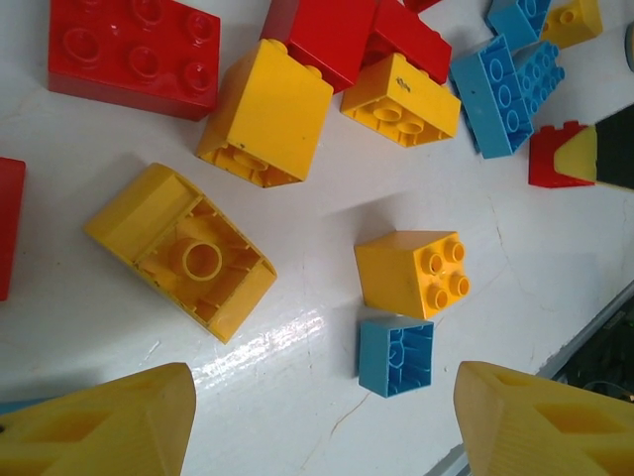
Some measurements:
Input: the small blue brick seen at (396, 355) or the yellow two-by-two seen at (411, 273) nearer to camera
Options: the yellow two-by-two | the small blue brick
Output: the yellow two-by-two
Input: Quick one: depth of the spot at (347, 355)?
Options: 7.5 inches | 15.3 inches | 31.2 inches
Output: 7.5 inches
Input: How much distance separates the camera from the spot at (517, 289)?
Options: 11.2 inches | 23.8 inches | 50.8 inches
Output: 11.2 inches
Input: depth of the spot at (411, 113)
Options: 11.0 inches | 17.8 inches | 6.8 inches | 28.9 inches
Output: 6.8 inches
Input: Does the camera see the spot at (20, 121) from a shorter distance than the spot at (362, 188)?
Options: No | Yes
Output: Yes
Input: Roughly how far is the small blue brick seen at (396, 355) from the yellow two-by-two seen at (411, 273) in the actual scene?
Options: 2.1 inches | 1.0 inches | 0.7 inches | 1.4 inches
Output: 2.1 inches
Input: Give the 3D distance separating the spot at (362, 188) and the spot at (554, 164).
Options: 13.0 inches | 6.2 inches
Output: 6.2 inches
